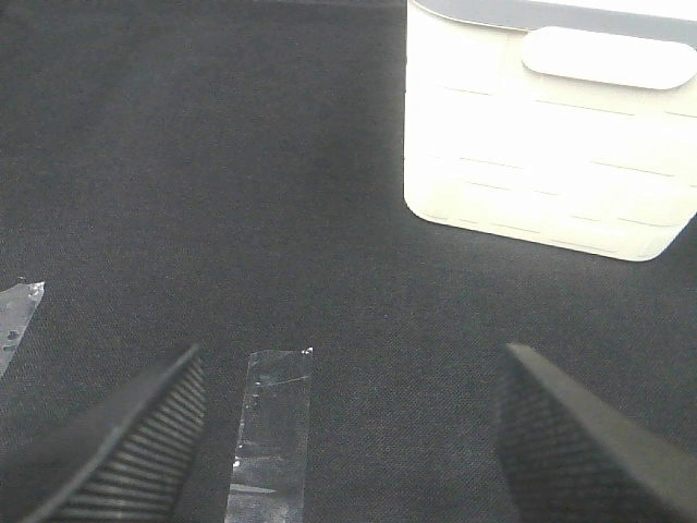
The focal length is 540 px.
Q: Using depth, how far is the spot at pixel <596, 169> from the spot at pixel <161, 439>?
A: 33.6cm.
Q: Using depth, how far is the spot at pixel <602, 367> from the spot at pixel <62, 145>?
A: 47.3cm.
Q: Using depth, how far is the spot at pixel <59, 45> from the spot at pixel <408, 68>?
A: 42.1cm.
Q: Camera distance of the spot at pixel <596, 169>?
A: 35.7cm.
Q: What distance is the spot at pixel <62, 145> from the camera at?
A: 48.9cm.
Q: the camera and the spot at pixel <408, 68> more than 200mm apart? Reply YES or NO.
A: YES.
